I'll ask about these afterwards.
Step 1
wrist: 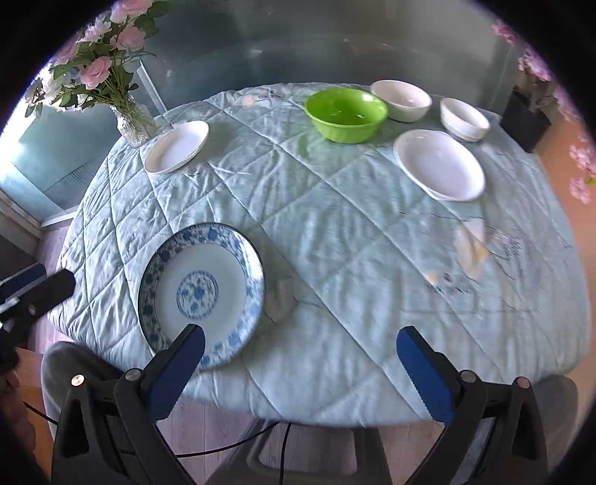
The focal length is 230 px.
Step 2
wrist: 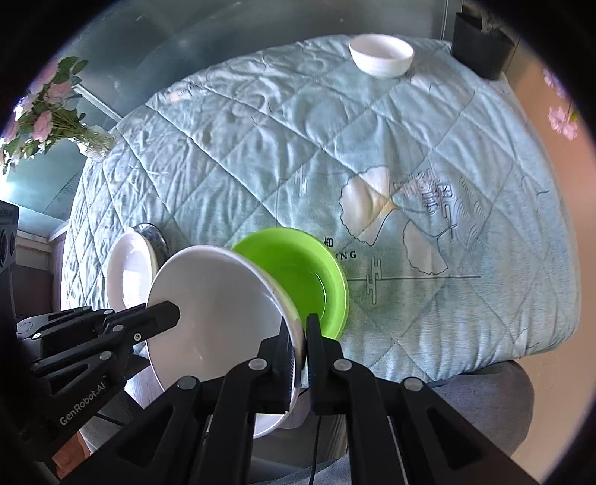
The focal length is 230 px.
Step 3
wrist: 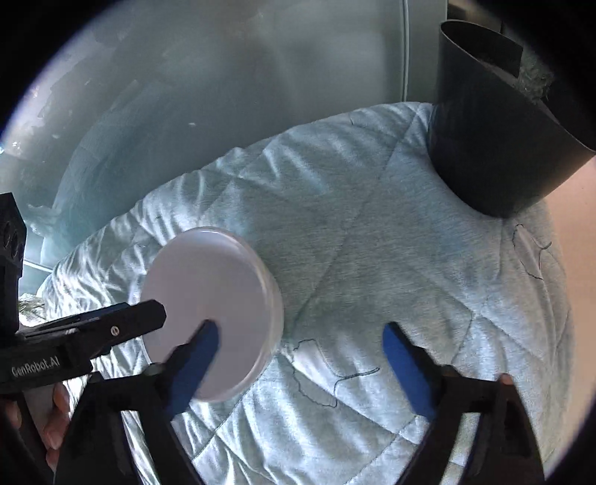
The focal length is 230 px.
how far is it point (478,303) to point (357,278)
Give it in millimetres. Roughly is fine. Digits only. 87
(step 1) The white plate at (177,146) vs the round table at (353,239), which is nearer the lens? round table
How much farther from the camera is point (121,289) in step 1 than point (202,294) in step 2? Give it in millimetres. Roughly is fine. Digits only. 124
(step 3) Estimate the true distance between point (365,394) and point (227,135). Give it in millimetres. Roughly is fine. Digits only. 388
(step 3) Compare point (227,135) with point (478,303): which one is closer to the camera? point (478,303)
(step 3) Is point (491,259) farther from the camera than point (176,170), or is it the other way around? point (176,170)
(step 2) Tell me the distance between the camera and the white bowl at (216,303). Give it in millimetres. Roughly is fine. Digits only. 145
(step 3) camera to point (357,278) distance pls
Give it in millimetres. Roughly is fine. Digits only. 143
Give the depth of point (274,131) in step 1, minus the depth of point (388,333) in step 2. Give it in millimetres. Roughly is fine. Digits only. 139
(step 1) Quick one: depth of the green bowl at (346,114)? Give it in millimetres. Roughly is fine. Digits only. 326
